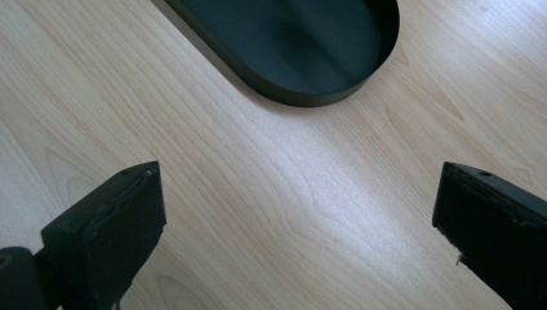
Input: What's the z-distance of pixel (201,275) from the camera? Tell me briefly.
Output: Relative to the camera, pixel (201,275) sits at a depth of 20.8 cm.
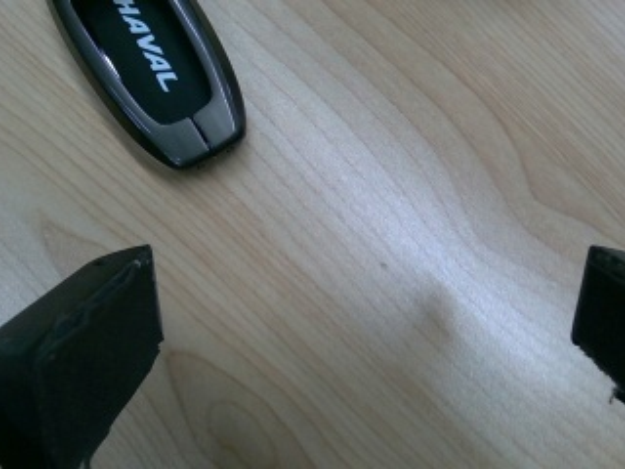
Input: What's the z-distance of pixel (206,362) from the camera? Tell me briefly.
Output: Relative to the camera, pixel (206,362) sits at a depth of 13.0 cm.
